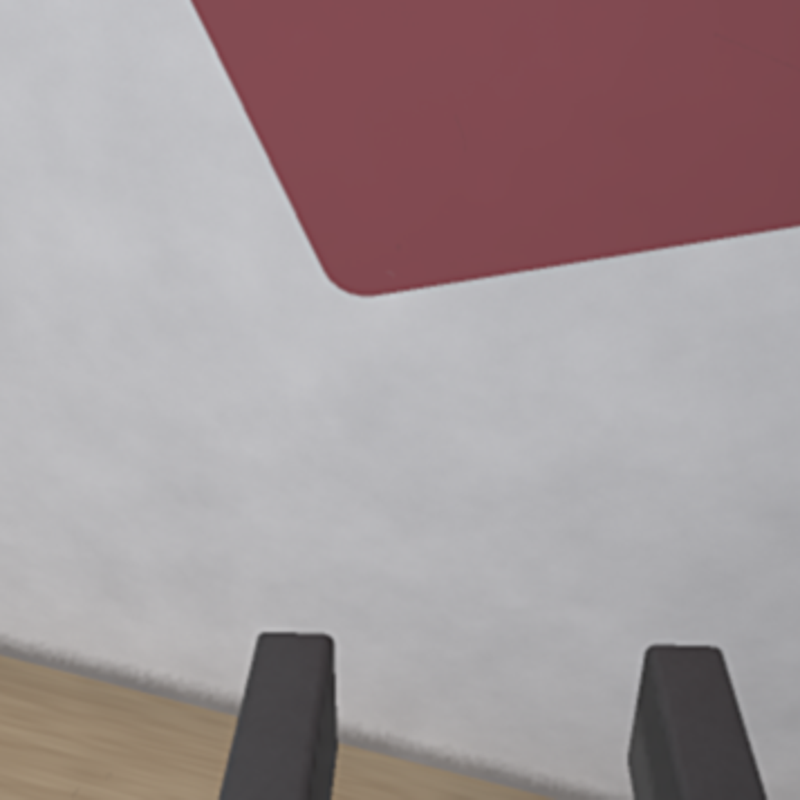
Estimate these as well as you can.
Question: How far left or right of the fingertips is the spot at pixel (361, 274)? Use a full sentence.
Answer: I need to move sideways to line up with the spot at pixel (361, 274), and the move is 3.9 cm to the left.

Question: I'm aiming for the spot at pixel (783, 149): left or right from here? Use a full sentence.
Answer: Relative to the end effector, the spot at pixel (783, 149) falls on the right.

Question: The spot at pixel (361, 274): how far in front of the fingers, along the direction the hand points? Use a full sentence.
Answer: In the pointing direction, the distance still to close between the jaws and the spot at pixel (361, 274) is 27.7 cm.

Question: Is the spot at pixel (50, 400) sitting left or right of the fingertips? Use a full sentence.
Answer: The spot at pixel (50, 400) lies to the gripper's left.

